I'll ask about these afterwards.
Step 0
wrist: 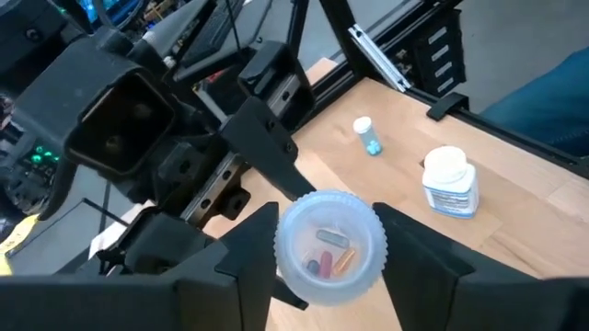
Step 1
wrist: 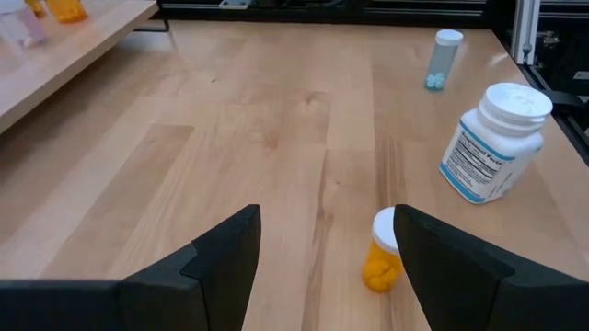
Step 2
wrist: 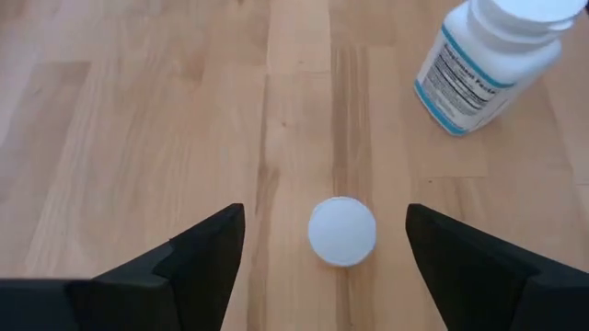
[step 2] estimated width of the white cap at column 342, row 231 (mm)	25
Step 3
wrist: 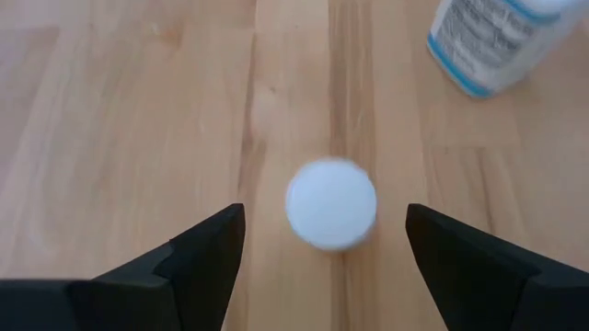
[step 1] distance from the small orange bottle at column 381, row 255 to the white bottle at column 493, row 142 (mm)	114
